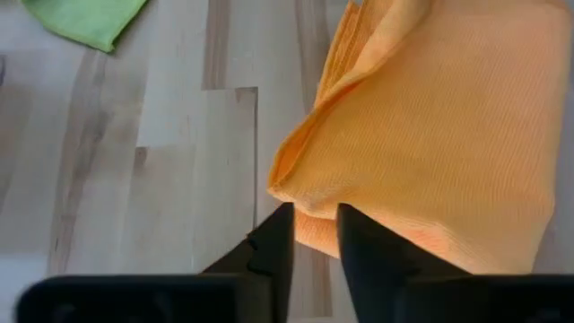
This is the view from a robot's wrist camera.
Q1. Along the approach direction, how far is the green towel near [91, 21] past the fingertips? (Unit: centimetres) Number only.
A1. 17.1

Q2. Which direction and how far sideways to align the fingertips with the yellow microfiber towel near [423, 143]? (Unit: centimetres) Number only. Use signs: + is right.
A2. 6.9

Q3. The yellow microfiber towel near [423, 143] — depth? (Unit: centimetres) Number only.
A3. 17.2

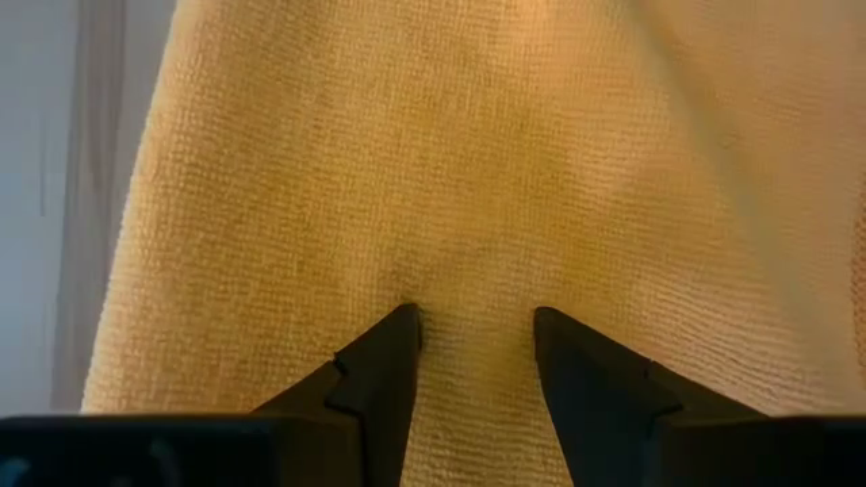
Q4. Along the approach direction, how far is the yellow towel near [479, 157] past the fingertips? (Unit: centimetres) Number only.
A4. 1.4

